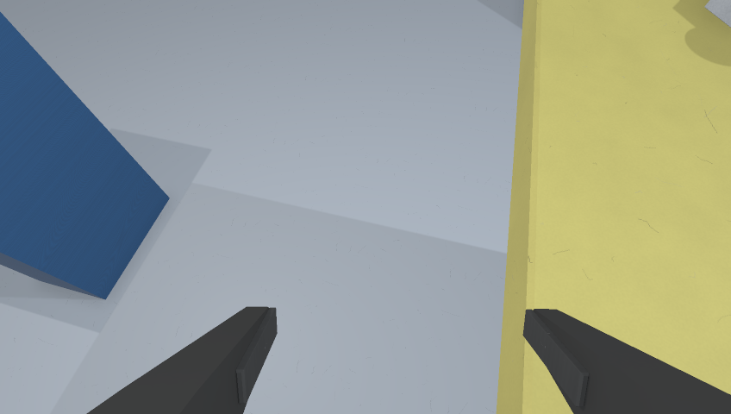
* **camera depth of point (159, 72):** 1.61 m
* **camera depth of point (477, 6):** 1.83 m
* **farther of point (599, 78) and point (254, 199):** point (254, 199)
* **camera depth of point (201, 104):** 1.50 m
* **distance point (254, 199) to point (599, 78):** 1.19 m
